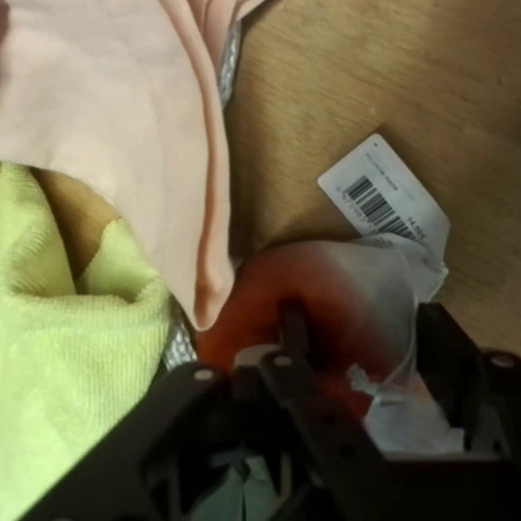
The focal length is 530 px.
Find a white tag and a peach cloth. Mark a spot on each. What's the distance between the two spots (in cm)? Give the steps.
White tag: pixel (369, 183), depth ≈ 18.9 cm
Peach cloth: pixel (64, 85), depth ≈ 16.9 cm
Difference in the image plane ≈ 10.5 cm
Depth difference = 18.9 − 16.9 = 2.0 cm
Straight-line distance = √(difference in the image plane² + depth difference²) = √(10.5² + 2.0²) = 10.7 cm
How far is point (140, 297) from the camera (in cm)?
20.3
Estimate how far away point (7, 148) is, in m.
0.181
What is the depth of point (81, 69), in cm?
16.5
